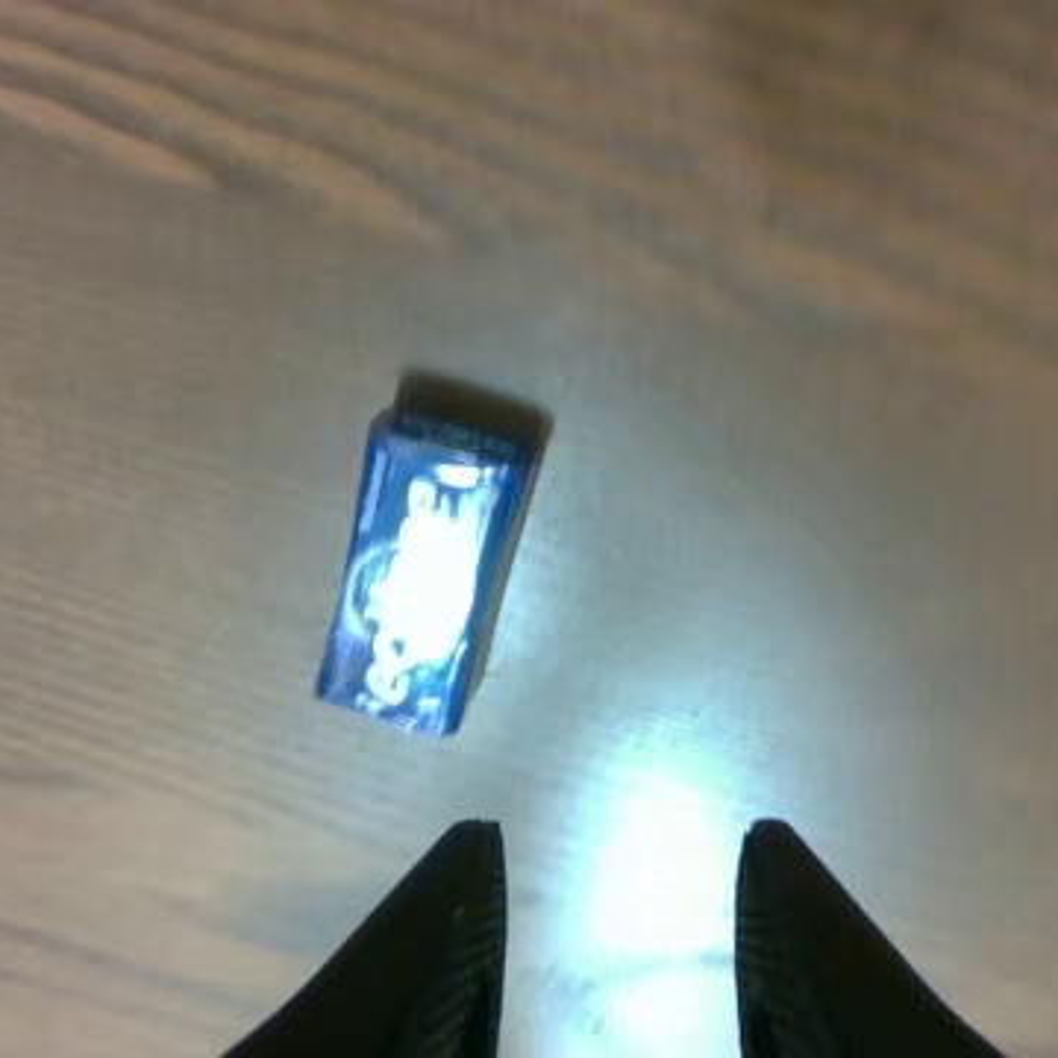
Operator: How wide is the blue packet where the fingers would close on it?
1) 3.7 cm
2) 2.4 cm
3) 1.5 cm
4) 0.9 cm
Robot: 1
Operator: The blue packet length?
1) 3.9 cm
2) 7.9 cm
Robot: 2
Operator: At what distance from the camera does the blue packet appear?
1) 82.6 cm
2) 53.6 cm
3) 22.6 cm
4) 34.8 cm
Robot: 3
